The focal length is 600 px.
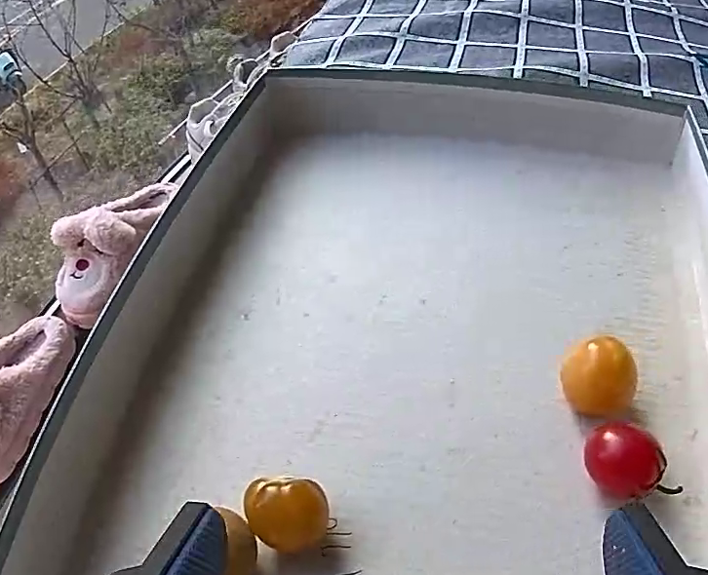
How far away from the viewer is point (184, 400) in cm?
19.9

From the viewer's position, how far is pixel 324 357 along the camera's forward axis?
0.204 m

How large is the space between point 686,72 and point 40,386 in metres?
0.713

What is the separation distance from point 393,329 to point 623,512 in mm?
119

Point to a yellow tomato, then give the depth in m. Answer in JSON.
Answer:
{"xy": [599, 374], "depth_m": 0.165}

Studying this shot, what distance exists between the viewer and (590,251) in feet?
0.741

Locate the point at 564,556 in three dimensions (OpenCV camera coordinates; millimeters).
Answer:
(58, 74, 147)

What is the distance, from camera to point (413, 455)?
17.5 centimetres

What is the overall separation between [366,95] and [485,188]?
7.7cm

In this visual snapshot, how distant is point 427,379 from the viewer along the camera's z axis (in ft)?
0.632

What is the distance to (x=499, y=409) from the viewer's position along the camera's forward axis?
0.596 ft

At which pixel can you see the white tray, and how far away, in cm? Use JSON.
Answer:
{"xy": [691, 231], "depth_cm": 22.3}

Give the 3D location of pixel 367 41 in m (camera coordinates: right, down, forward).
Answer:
(0.006, -0.163, 0.375)

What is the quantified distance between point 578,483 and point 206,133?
2.514ft

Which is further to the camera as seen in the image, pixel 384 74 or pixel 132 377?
pixel 384 74

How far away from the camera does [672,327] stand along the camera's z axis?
7.75 inches

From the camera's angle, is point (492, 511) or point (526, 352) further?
point (526, 352)

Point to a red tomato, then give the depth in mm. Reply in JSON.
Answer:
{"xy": [623, 457], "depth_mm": 148}

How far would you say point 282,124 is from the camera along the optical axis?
0.298 metres

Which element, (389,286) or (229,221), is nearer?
(389,286)
